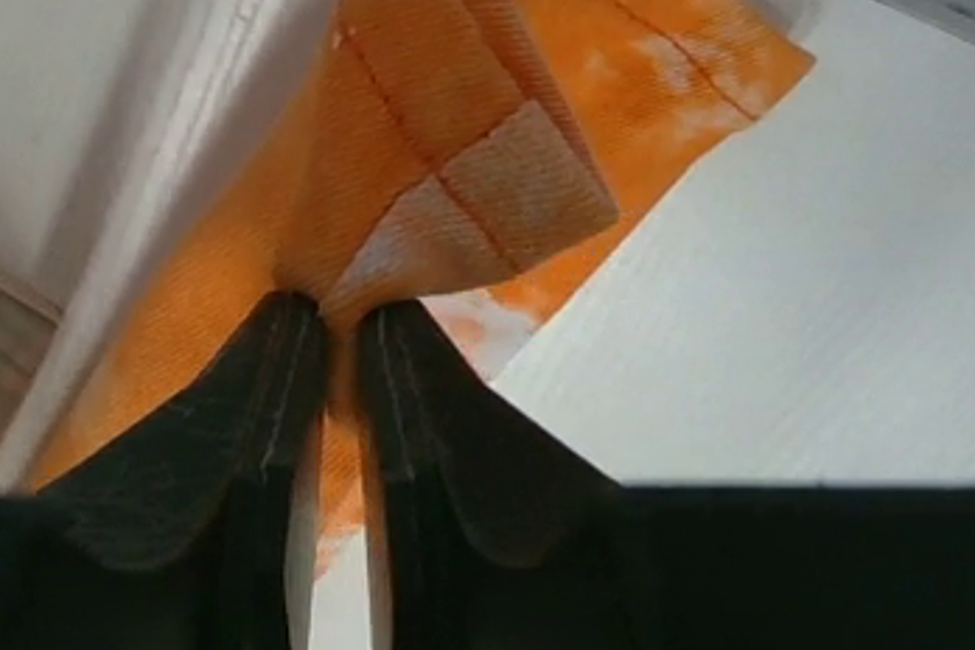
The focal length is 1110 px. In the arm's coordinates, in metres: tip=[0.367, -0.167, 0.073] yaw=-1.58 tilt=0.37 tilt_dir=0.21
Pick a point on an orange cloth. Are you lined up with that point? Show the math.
Orange cloth: pixel (558, 124)
Going straight down, the gripper lands at: (322, 300)
Error right in the image ≈ 0.029 m
Error up in the image ≈ 0.030 m
Image right, in the arm's axes = (cos(yaw), sin(yaw)) = (cos(-1.58), sin(-1.58)) = (-0.009, -1.000)
Image up, in the arm's axes = (-sin(yaw), cos(yaw)) = (1.000, -0.009)
Move = error right × image right + error up × image up = 0.029 × (-0.009, -1.000) + 0.030 × (1.000, -0.009) = (0.030, -0.029) m
New position = tip + move = (0.367, -0.167) + (0.030, -0.029) = (0.397, -0.196) m
Length of the move = √(0.030² + (-0.029)²) = 0.042 m
Lined up (within 0.02 m)? 0.042 ≥ 0.02, so no
